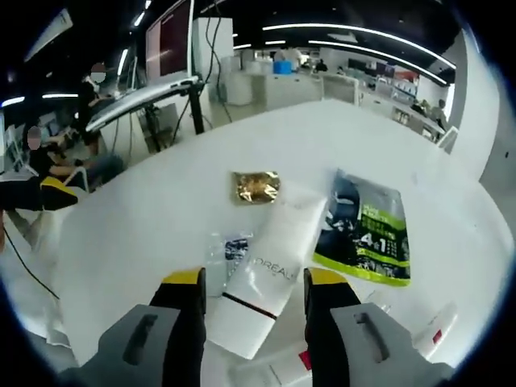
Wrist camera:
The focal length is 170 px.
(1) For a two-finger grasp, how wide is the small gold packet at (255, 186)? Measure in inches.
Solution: 2.2 inches
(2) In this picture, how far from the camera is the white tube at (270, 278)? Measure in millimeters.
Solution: 107 millimeters
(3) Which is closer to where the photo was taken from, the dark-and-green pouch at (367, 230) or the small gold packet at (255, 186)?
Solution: the dark-and-green pouch
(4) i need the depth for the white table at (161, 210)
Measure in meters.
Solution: 0.197 meters
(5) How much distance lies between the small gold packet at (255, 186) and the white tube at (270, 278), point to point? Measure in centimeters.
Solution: 13.2 centimeters
